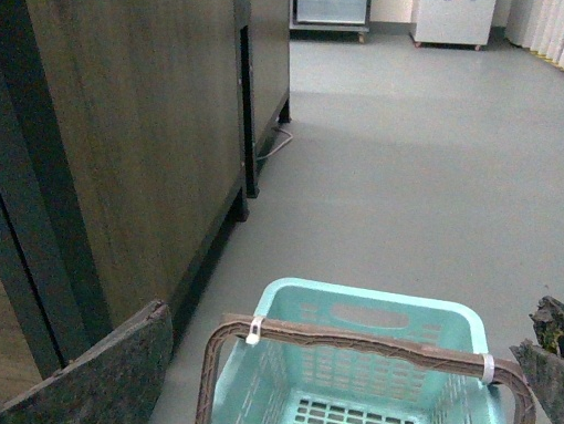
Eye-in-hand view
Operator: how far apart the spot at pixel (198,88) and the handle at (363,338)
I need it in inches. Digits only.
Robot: 21
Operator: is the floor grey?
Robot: Yes, it's grey
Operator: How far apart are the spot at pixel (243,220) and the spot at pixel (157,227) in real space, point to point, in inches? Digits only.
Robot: 18
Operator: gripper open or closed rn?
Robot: Open
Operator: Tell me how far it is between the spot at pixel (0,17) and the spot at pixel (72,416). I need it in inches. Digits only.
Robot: 14
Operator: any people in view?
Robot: No, there's nobody in the photo.
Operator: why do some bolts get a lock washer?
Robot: It helps keep the fastener from working loose under vibration.
